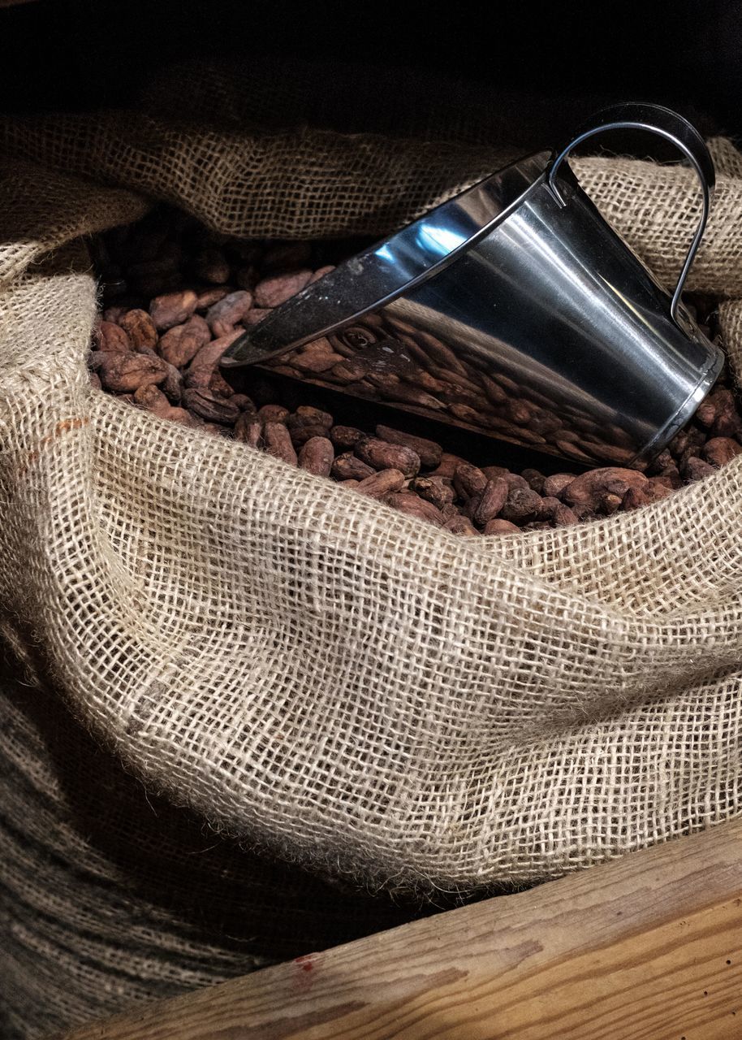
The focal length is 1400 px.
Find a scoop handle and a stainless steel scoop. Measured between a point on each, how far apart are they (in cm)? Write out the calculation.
Scoop handle: pixel (670, 133), depth ≈ 42.6 cm
Stainless steel scoop: pixel (518, 316), depth ≈ 44.3 cm
Offset across the image ≈ 7.0 cm
Depth offset = 44.3 - 42.6 = 1.7 cm
Straight-line distance = √(offset across the image² + depth offset²) = √(7.0² + 1.7²) = 7.2 cm
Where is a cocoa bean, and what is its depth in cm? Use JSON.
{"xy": [601, 486], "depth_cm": 47.7}
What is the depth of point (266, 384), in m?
0.499
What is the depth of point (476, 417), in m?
0.471
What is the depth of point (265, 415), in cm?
49.3
